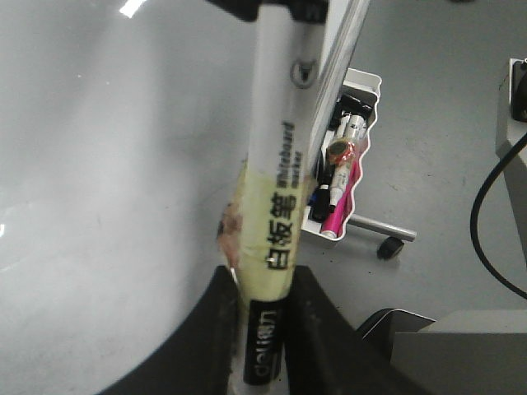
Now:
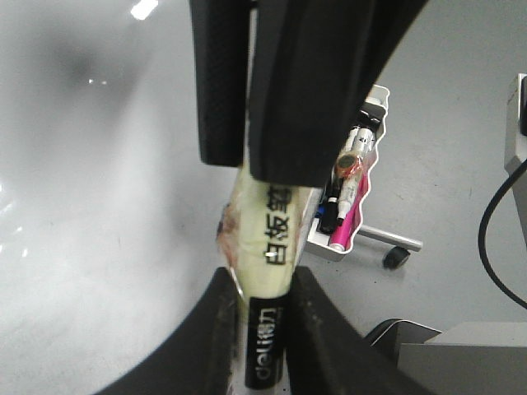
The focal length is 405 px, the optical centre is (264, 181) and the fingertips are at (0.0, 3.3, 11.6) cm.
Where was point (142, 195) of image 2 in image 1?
[123, 174]
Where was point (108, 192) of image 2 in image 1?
[86, 170]
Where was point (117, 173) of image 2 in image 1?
[96, 151]
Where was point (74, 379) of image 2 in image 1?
[53, 362]
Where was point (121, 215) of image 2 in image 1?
[101, 194]
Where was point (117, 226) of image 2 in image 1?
[96, 206]
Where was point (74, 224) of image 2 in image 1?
[51, 203]
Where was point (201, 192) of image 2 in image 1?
[188, 172]
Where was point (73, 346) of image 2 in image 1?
[52, 328]
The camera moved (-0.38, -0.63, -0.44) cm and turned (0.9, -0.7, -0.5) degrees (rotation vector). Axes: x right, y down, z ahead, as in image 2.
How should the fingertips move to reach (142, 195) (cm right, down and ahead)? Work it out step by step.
In image 1: (123, 174)
Lens distortion: small
With the camera's turn undone = (123, 174) rotated by (-0.9, 0.7, 0.5) degrees = (129, 179)
Parallax in y = 179 − 195 = -16 px
Pixels from centre = 179 − 181 = -2 px
Depth = (focal length × move down − pixels from centre × move ahead) ÷ parallax = (405 × (-0.63) − (-2) × (-0.44)) ÷ (-16) = (-255.15 − 0.88) ÷ (-16) = -256.03 ÷ (-16) = 16.0 cm
Right of the camera = (x − centre x) × depth ÷ focal length = (142 − 264) × 16.0 ÷ 405 = -4.8 cm
Down from the camera = (y − centre y) × depth ÷ focal length = (195 − 181) × 16.0 ÷ 405 = 0.6 cm
Offset = (right, down, depth) − fingertips = (-4.8, 0.6, 16.0) − (0.0, 3.3, 11.6) = (-4.8, -2.7, 4.4) cm
Would closing now pinch that exact spot? no
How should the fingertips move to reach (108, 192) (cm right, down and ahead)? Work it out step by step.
In image 1: (86, 170)
Lens distortion: small
With the camera's turn undone = (86, 170) rotated by (-0.9, 0.7, 0.5) degrees = (92, 175)
Parallax in y = 175 − 192 = -17 px
Pixels from centre = 175 − 181 = -6 px
Depth = (focal length × move down − pixels from centre × move ahead) ÷ parallax = (405 × (-0.63) − (-6) × (-0.44)) ÷ (-17) = (-255.15 − 2.64) ÷ (-17) = -257.79 ÷ (-17) = 15.2 cm
Right of the camera = (x − centre x) × depth ÷ focal length = (108 − 264) × 15.2 ÷ 405 = -5.9 cm
Down from the camera = (y − centre y) × depth ÷ focal length = (192 − 181) × 15.2 ÷ 405 = 0.4 cm
Offset = (right, down, depth) − fingertips = (-5.9, 0.4, 15.2) − (0.0, 3.3, 11.6) = (-5.9, -2.9, 3.6) cm
Would closing now pinch that exact spot? no
